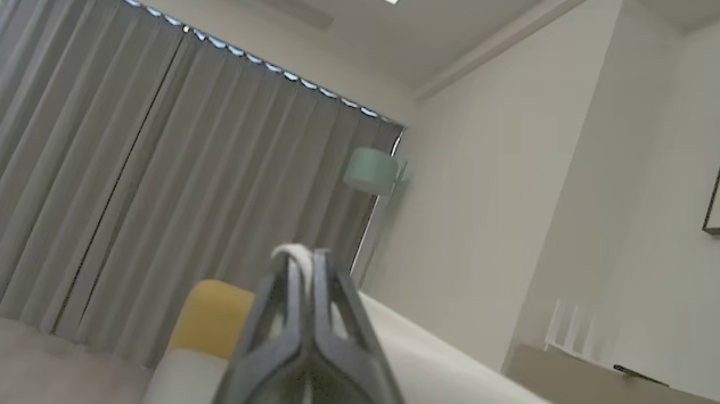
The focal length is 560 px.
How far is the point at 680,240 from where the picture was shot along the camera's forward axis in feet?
5.61

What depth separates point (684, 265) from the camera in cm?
166.5

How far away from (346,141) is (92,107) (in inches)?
62.56

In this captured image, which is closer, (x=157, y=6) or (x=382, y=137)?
(x=157, y=6)

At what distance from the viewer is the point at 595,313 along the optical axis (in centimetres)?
179.7

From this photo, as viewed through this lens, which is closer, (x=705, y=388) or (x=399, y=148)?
(x=705, y=388)

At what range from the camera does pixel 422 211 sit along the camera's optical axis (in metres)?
2.92

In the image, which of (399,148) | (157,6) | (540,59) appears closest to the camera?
(540,59)

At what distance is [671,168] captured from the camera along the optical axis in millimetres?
1862

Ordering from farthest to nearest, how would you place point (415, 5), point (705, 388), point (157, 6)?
1. point (157, 6)
2. point (415, 5)
3. point (705, 388)

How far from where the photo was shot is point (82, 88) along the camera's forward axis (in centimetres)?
318.9

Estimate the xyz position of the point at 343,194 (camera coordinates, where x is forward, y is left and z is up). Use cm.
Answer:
(364.3, 11.5, 5.2)

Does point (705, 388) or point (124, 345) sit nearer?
point (705, 388)

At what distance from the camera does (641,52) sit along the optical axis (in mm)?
2019

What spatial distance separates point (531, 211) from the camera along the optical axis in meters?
1.99

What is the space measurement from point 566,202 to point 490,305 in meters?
0.43

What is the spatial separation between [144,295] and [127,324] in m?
0.20

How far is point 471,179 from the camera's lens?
253.6cm

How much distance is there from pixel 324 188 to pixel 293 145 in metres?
0.34

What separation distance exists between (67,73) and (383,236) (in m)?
2.11

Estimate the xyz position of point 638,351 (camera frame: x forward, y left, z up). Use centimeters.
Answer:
(168.0, -80.7, -43.7)

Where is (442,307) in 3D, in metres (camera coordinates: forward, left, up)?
(2.278, -0.328, -0.429)

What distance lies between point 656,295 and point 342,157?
89.17 inches
